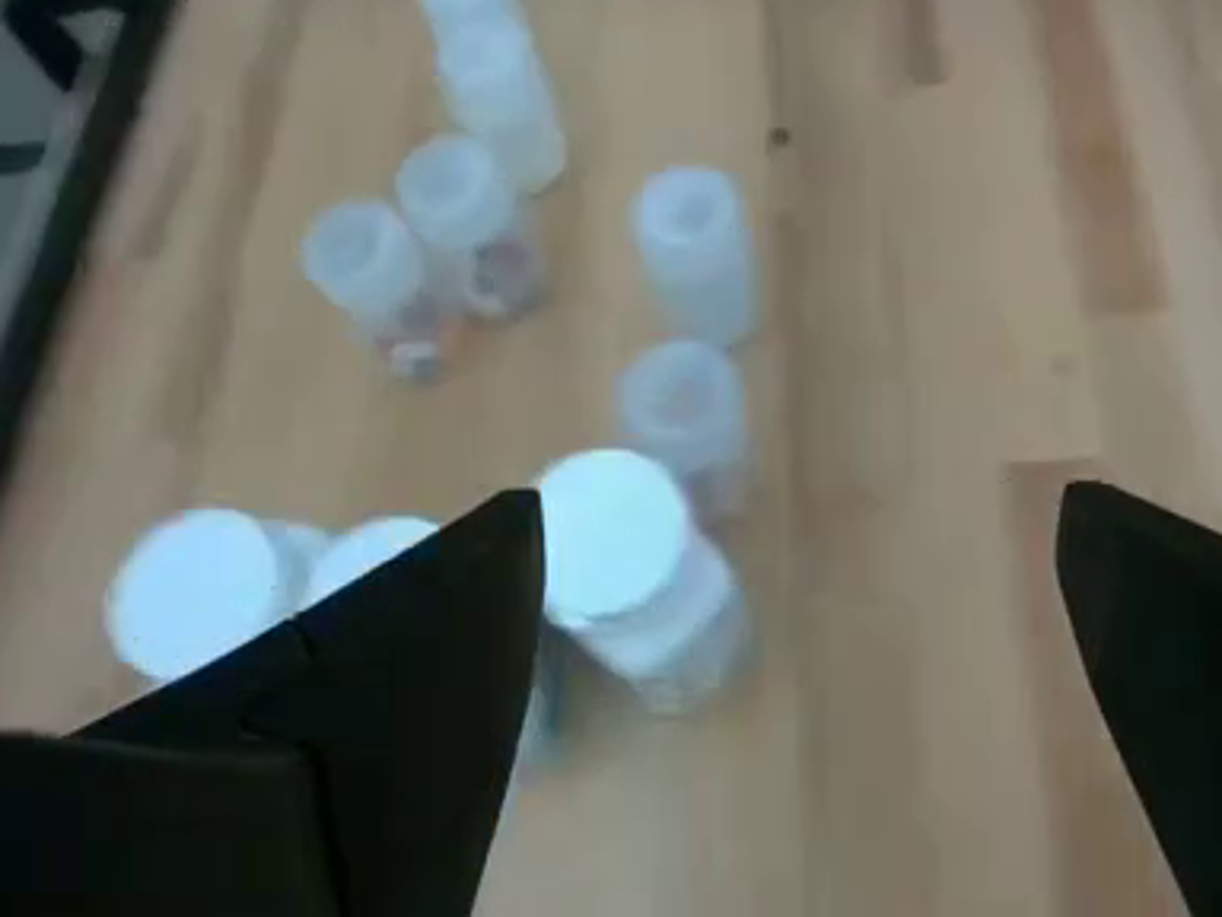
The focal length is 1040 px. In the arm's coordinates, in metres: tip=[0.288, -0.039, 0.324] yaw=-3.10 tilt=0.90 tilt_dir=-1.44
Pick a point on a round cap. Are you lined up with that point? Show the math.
Round cap: pixel (612, 501)
Where the gripper would land if lowered vertically: (827, 855)
Gap right in the image ≈ -0.042 m
Gap up in the image ≈ 0.052 m
Image right, in the arm's axes = (cos(yaw), sin(yaw)) = (cos(-3.10), sin(-3.10)) = (-0.999, -0.042)
Image up, in the arm's axes = (-sin(yaw), cos(yaw)) = (0.042, -0.999)
Move = gap right * image right + gap up * image up = -0.042 * (-0.999, -0.042) + 0.052 * (0.042, -0.999) = (0.044, -0.050) m
New position = tip + move = (0.288, -0.039) + (0.044, -0.050) = (0.332, -0.089) m
Length of the move = sqrt(0.044^2 + (-0.050)^2) = 0.067 m
Lined up (within 0.02 m)? 0.067 >= 0.02, so no
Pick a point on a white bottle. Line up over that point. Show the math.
White bottle: pixel (688, 227)
Where the gripper would land if lowered vertically: (827, 855)
Gap right in the image ≈ -0.030 m
Gap up in the image ≈ 0.148 m
Image right, in the arm's axes = (cos(yaw), sin(yaw)) = (cos(-3.10), sin(-3.10)) = (-0.999, -0.042)
Image up, in the arm's axes = (-sin(yaw), cos(yaw)) = (0.042, -0.999)
Move = gap right * image right + gap up * image up = -0.030 * (-0.999, -0.042) + 0.148 * (0.042, -0.999) = (0.036, -0.147) m
New position = tip + move = (0.288, -0.039) + (0.036, -0.147) = (0.324, -0.186) m
Length of the move = sqrt(0.036^2 + (-0.147)^2) = 0.151 m
Lined up already (within 0.02 m)? 0.151 >= 0.02, so no
